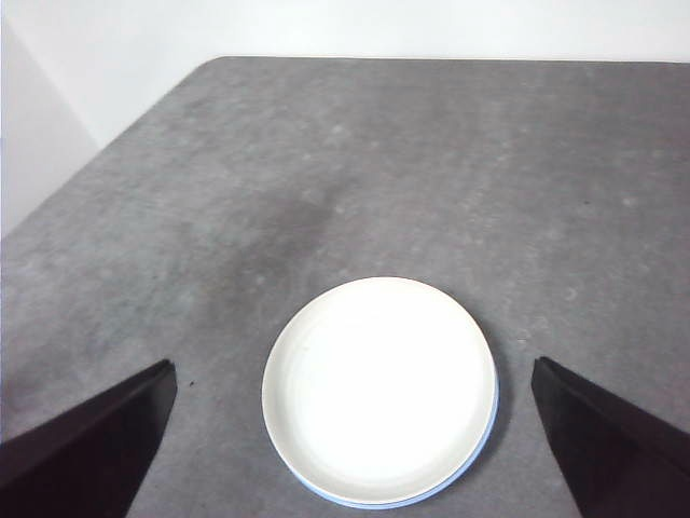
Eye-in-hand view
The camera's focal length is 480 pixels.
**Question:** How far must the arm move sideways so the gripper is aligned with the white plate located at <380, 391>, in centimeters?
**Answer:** right: 2.3

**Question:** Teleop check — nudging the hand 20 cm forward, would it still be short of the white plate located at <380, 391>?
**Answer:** Yes

